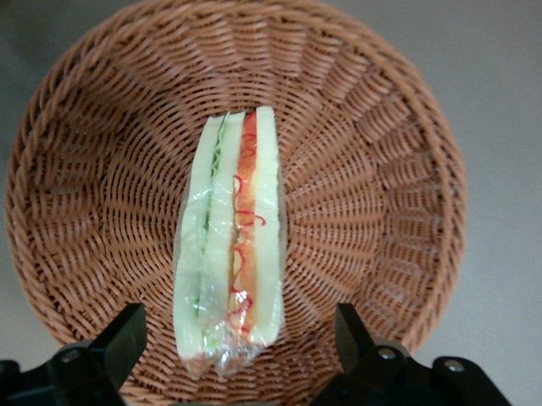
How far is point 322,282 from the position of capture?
25.8 cm

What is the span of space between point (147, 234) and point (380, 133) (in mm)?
187

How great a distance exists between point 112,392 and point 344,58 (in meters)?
0.201

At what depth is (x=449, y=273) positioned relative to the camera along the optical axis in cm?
21.6

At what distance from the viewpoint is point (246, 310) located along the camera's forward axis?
146 mm

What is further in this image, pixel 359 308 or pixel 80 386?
pixel 359 308

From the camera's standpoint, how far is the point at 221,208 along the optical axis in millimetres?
173

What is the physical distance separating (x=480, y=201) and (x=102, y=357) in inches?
10.97

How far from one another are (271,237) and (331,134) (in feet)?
0.351

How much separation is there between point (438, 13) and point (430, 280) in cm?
19.2

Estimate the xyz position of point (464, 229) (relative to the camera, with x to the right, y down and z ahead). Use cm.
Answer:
(12.3, 1.4, 21.0)

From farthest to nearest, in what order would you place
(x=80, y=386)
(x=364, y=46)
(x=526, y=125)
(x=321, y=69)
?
1. (x=526, y=125)
2. (x=321, y=69)
3. (x=364, y=46)
4. (x=80, y=386)

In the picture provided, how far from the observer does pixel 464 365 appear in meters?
0.100

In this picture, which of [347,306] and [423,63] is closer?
[347,306]

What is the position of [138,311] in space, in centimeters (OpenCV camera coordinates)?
(-6.1, 4.7, 14.7)

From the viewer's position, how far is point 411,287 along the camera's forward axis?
9.13 inches

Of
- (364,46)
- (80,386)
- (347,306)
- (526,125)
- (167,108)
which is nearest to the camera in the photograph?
(80,386)

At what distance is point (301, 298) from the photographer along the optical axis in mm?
262

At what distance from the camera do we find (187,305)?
14.7 cm

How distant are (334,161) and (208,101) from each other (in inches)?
3.93

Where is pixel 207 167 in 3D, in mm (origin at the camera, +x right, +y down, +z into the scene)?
(-39, -23, 193)

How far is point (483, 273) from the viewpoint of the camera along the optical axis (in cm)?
27.6

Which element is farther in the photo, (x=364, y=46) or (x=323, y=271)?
(x=323, y=271)
